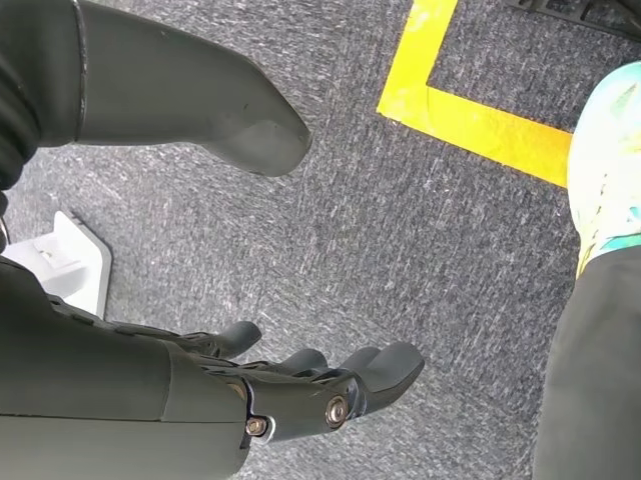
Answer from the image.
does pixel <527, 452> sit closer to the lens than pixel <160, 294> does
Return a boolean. true
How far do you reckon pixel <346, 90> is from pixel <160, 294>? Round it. Taking depth into account, pixel <346, 90> and pixel <160, 294> are 68 cm apart.
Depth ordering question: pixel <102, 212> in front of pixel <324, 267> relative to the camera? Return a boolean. false
